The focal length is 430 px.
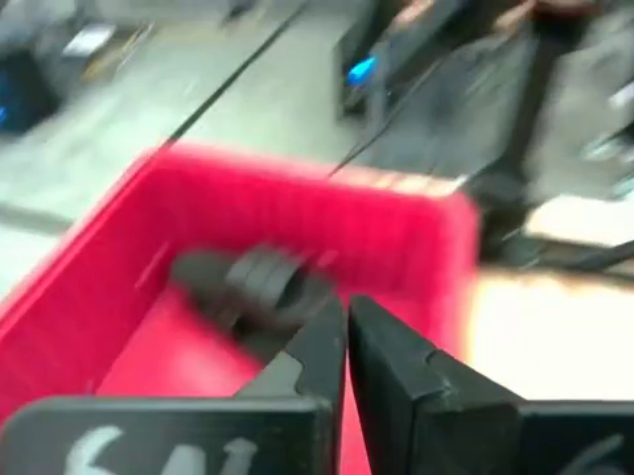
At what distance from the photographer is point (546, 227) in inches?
29.89

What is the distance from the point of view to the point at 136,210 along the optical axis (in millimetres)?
563

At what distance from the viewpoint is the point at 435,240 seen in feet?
1.82

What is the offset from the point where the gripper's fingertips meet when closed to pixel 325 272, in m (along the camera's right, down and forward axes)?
(0.005, 0.035, 0.564)

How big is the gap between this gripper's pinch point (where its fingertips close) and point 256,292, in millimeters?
424

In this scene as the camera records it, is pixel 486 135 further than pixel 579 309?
Yes

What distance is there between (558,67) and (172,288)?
0.60 metres

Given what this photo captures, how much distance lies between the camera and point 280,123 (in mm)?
2675

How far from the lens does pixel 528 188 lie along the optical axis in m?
0.60

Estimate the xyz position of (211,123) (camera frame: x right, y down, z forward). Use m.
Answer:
(-0.675, -0.732, 2.735)

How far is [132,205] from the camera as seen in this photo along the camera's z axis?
0.55 m

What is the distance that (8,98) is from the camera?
257.5cm

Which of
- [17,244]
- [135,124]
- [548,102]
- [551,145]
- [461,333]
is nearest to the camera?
[461,333]

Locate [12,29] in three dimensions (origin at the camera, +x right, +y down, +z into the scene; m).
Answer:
(-2.012, -1.375, 2.769)

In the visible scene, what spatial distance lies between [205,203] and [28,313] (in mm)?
284

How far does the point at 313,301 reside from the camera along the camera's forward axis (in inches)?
20.78

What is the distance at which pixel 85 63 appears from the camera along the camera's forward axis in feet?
10.98

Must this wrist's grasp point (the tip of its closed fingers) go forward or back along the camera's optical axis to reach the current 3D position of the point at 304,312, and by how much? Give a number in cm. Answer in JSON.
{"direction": "forward", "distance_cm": 40.8}

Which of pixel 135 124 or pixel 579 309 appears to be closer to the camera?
pixel 579 309

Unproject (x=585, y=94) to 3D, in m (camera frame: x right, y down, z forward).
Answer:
(1.711, -0.913, 2.739)

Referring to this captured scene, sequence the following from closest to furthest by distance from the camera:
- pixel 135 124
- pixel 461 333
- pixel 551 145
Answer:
pixel 461 333 → pixel 551 145 → pixel 135 124

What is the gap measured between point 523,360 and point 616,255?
0.785ft

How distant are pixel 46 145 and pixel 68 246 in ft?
8.62

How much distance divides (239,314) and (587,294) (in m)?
0.53

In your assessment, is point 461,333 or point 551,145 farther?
point 551,145

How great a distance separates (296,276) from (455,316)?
213mm

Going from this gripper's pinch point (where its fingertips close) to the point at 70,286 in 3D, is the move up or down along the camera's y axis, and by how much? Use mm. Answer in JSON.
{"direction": "down", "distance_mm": 35}
